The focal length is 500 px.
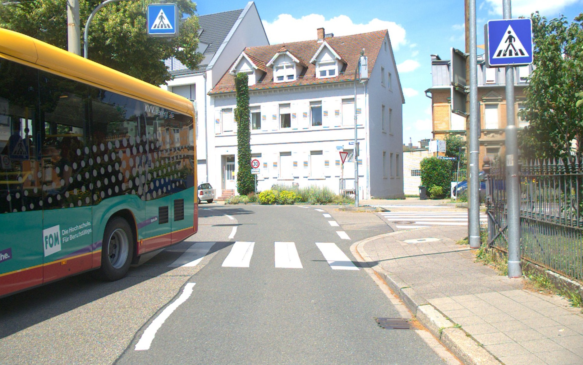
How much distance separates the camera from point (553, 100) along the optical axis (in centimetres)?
879

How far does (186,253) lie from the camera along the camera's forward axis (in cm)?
1056

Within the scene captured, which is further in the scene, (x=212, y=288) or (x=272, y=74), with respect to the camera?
(x=272, y=74)

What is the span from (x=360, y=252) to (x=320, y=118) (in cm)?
3046

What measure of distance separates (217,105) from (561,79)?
114 ft

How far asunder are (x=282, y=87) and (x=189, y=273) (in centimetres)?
3176

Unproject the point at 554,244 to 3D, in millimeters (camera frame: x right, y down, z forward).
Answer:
(3327, 743, 6315)

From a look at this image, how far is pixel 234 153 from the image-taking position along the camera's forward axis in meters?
40.9

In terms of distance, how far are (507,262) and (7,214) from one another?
6901mm

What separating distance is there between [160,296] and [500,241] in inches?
199

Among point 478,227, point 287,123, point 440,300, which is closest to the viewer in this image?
point 440,300

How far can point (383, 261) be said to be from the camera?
979 centimetres

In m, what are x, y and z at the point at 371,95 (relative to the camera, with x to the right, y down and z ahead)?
(6.00, -6.18, 37.50)

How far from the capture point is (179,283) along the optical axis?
24.6ft

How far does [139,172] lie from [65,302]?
8.30ft

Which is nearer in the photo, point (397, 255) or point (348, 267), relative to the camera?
point (348, 267)

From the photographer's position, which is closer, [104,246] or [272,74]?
[104,246]

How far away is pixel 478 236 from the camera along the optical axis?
32.4 feet

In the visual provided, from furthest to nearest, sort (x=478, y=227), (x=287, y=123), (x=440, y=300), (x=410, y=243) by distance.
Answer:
1. (x=287, y=123)
2. (x=410, y=243)
3. (x=478, y=227)
4. (x=440, y=300)

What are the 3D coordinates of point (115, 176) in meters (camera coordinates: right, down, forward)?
(-2.62, -0.08, 7.51)

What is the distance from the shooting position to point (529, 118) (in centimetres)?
949

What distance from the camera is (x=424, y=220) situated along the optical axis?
55.9ft

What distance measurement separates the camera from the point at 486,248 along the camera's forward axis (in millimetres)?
9642
